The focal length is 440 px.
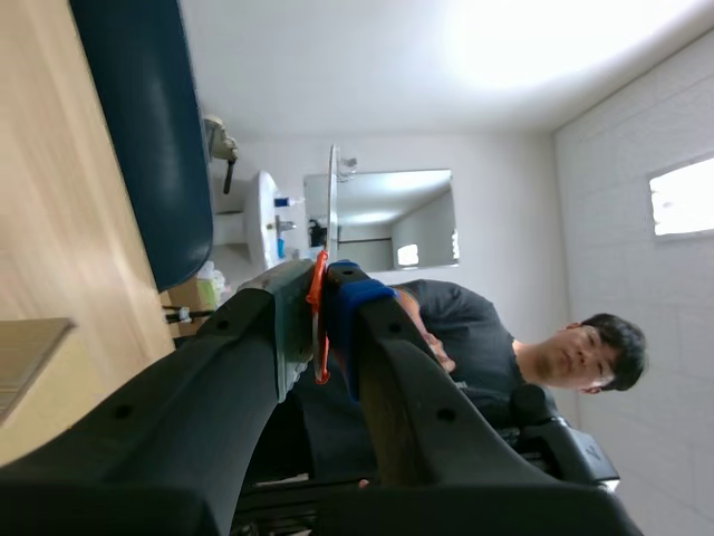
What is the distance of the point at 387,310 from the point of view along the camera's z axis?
96 mm

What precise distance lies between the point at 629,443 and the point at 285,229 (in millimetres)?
2286

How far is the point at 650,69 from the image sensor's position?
6.659ft

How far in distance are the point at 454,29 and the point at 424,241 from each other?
163.0cm

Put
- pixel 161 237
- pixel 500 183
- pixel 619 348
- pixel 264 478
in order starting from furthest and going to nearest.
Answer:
pixel 500 183, pixel 619 348, pixel 264 478, pixel 161 237

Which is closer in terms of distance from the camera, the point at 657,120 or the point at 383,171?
the point at 657,120

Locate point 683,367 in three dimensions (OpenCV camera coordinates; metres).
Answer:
(1.460, 0.467, 1.967)

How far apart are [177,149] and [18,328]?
0.410 metres

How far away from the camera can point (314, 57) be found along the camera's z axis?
6.037ft

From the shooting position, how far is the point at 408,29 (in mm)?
1664

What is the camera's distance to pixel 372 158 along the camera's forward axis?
2.799 m

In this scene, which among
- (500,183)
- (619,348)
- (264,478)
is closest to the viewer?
(264,478)

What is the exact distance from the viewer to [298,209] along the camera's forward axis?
2.723 metres

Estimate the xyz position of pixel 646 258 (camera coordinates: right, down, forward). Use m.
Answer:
(1.404, -0.036, 2.145)

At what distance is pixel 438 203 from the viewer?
2.953 m

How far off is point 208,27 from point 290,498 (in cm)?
158.6

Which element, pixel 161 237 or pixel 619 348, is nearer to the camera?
pixel 161 237

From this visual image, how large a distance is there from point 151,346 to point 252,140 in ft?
8.006

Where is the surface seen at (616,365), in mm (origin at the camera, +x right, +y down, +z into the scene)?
(587, 232, 1005)

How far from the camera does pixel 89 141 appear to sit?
16.00 inches

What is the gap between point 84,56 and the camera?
1.325 feet

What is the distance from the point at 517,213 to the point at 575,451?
2206 millimetres

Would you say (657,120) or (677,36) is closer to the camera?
(677,36)
